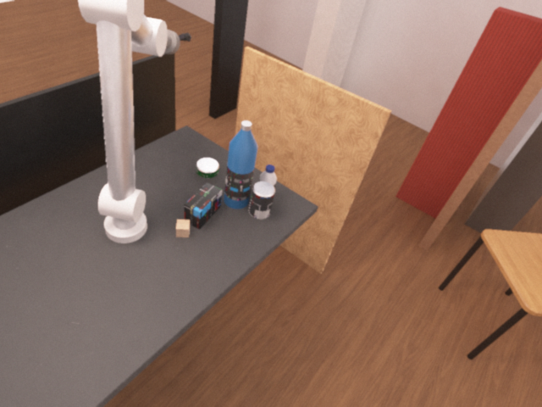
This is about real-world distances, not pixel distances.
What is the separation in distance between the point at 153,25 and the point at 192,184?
0.537 meters

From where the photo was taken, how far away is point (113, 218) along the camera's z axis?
1084 mm

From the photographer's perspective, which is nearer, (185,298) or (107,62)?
(107,62)

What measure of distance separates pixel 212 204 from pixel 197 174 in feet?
0.714

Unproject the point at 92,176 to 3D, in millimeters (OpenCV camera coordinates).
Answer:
(-628, -94, 1296)

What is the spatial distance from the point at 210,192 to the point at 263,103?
0.713 m

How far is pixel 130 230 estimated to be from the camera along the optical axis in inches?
43.75

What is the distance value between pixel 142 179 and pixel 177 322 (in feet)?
1.891

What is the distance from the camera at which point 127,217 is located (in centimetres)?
104.9

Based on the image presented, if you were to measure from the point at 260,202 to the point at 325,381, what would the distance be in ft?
3.109

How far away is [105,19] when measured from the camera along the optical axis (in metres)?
0.772

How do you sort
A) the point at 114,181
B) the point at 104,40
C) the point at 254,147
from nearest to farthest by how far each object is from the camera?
1. the point at 104,40
2. the point at 114,181
3. the point at 254,147

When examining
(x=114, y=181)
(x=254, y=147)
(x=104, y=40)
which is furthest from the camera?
(x=254, y=147)

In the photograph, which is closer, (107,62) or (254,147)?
(107,62)

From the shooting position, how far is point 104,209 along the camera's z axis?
41.04 inches

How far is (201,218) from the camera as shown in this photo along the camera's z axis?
1180 millimetres

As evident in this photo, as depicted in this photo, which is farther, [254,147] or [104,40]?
[254,147]

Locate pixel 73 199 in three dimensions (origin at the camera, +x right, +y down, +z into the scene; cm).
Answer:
(-65.1, -1.3, 120.5)

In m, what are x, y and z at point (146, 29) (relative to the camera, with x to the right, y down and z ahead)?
(-0.317, -0.441, 0.944)

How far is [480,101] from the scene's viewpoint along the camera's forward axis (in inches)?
82.82

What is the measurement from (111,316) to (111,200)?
1.027 feet

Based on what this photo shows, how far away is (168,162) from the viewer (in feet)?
4.650

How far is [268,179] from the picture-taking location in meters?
1.267
